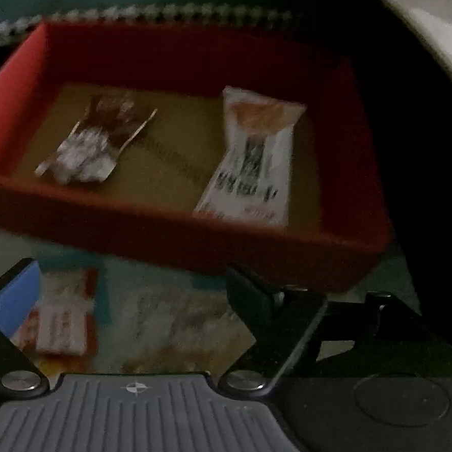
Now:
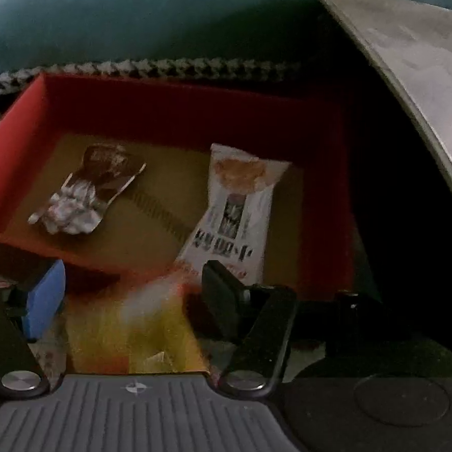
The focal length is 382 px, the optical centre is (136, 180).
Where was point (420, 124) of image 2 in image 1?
[442, 58]
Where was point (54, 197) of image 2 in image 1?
[62, 146]
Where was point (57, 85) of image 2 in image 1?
[58, 34]
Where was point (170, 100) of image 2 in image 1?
[180, 45]
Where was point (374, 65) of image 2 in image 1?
[389, 6]
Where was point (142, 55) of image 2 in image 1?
[149, 1]
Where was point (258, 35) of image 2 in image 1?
out of view
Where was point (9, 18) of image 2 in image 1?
out of view
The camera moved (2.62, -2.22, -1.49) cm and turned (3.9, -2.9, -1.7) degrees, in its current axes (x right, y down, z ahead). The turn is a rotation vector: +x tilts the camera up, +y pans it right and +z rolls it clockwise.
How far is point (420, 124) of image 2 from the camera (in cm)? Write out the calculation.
Match in image 1: (442, 58)
Lens distortion: too large to triangulate
Depth ≈ 16.4 cm
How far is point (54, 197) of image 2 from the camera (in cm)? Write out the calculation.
Match in image 1: (62, 146)
Lens distortion: small
Corrected for the turn = (62, 146) rotated by (-3.9, 2.9, 1.7) degrees = (83, 170)
Shift in x = 83 − 54 = 29 px
Pixels from centre = 83 − 136 = -53 px
Depth = (focal length × move right − pixels from centre × move ahead) / shift = (382 × 2.62 − (-53) × (-1.49)) / 29 = (1000.84 − 78.97) / 29 = 921.87 / 29 = 31.8 cm
